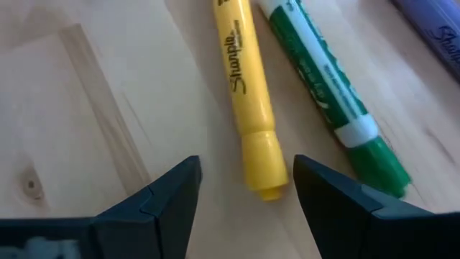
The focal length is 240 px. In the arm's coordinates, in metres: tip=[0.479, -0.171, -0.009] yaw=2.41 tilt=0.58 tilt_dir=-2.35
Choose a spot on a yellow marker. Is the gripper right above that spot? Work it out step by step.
Yellow marker: pixel (246, 93)
Going straight down, the gripper lands at: (250, 167)
Offset right in the picture ≈ -0.003 m
Offset up in the picture ≈ 0.029 m
Picture right, in the arm's axes = (cos(yaw), sin(yaw)) = (cos(2.41), sin(2.41)) = (-0.744, 0.668)
Picture up, in the arm's axes = (-sin(yaw), cos(yaw)) = (-0.668, -0.744)
Move = offset right × picture right + offset up × picture up = -0.003 × (-0.744, 0.668) + 0.029 × (-0.668, -0.744) = (-0.017, -0.024) m
New position = tip + move = (0.479, -0.171) + (-0.017, -0.024) = (0.462, -0.195) m
Distance to move = √((-0.017)² + (-0.024)²) = 0.029 m
Lined up (within 0.02 m)? 0.029 ≥ 0.02, so no
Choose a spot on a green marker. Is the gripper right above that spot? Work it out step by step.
Green marker: pixel (329, 100)
Going straight down, the gripper lands at: (250, 167)
Offset right in the picture ≈ 0.033 m
Offset up in the picture ≈ 0.029 m
Picture right, in the arm's axes = (cos(yaw), sin(yaw)) = (cos(2.41), sin(2.41)) = (-0.744, 0.668)
Picture up, in the arm's axes = (-sin(yaw), cos(yaw)) = (-0.668, -0.744)
Move = offset right × picture right + offset up × picture up = 0.033 × (-0.744, 0.668) + 0.029 × (-0.668, -0.744) = (-0.044, 0.000) m
New position = tip + move = (0.479, -0.171) + (-0.044, 0.000) = (0.435, -0.171) m
Distance to move = √((-0.044)² + 0.000²) = 0.044 m
Lined up (within 0.02 m)? 0.044 ≥ 0.02, so no
